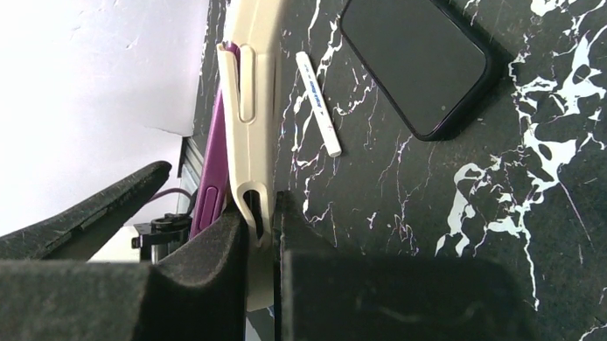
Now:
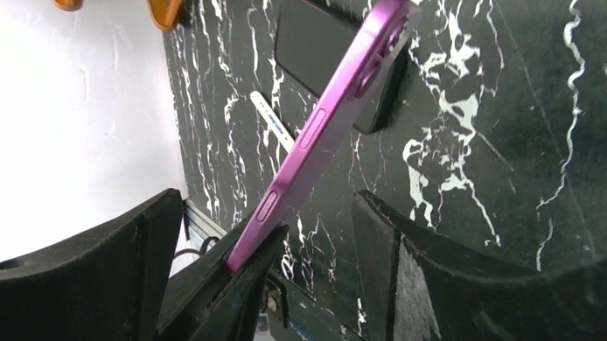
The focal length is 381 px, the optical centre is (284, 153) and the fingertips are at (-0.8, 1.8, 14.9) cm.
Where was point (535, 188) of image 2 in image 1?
out of view
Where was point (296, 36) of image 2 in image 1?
[375, 6]
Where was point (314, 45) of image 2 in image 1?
[393, 22]
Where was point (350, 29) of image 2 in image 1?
[445, 16]
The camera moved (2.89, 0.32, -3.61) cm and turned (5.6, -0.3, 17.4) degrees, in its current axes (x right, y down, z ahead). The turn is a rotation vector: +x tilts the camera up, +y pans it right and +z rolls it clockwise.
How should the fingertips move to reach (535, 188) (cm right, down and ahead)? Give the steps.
Match in image 1: out of view, so can't triangulate
Estimated depth ≈ 21.3 cm
Right of the camera ≈ 14.2 cm
Down from the camera ≈ 2.0 cm
From the fingertips = (right, down, depth) - fingertips = (14.2, 2.0, 21.3) - (-0.8, 1.8, 14.9) = (15.0, 0.2, 6.4) cm
Between the fingers? no
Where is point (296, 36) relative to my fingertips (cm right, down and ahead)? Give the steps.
Match in image 1: (375, 6)
Lens distortion: small
Corrected for the turn = (375, 6) rotated by (-5.6, 0.3, -17.4) degrees = (333, 27)
Disparity in x = 333 - 296 = 37 px
Pixels from centre = 333 - 284 = 49 px
Depth = (focal length × move right - pixels from centre × move ahead) / disparity = (381 × 2.89 - 49 × (-3.61)) / 37 = (1101.09 - (-176.89)) / 37 = 1277.98 / 37 = 34.5 cm
Right of the camera = (x - centre x) × depth / focal length = (296 - 284) × 34.5 / 381 = 1.1 cm
Down from the camera = (y - centre y) × depth / focal length = (36 - 153) × 34.5 / 381 = -10.6 cm
From the fingertips = (right, down, depth) - fingertips = (1.1, -10.6, 34.5) - (-0.8, 1.8, 14.9) = (1.9, -12.4, 19.6) cm
Between the fingers? no
